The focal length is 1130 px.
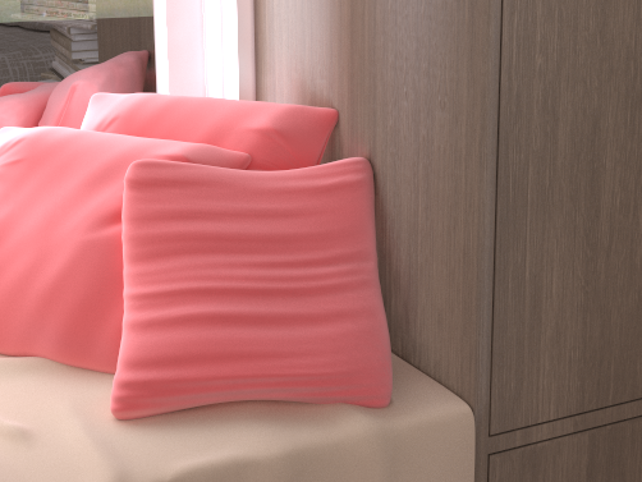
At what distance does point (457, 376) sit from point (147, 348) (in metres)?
0.39

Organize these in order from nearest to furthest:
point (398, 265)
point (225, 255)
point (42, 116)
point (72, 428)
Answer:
point (72, 428), point (225, 255), point (398, 265), point (42, 116)

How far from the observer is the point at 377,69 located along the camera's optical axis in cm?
150

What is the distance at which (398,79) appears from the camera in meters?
1.46

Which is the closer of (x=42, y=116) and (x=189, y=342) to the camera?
(x=189, y=342)

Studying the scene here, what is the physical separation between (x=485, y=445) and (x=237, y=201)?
43cm

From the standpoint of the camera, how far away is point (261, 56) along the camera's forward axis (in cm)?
180

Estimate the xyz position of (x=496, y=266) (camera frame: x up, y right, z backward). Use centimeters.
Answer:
(-3, 21, -138)

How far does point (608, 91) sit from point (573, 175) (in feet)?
0.36

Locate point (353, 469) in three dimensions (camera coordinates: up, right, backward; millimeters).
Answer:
(-263, 36, -1341)

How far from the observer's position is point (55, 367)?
4.83 ft

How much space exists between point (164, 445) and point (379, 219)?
0.45m

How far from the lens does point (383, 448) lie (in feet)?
4.43

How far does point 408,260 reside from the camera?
1.50 meters

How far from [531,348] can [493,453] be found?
141mm

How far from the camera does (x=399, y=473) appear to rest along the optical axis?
1374 mm

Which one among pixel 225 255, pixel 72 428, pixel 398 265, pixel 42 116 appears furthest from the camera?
pixel 42 116

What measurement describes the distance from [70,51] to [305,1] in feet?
1.34

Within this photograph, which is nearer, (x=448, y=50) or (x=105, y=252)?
(x=448, y=50)

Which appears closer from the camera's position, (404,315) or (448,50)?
(448,50)

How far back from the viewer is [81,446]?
1.28 meters

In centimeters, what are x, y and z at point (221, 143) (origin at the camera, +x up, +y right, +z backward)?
(14, -14, -161)

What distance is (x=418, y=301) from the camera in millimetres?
1497
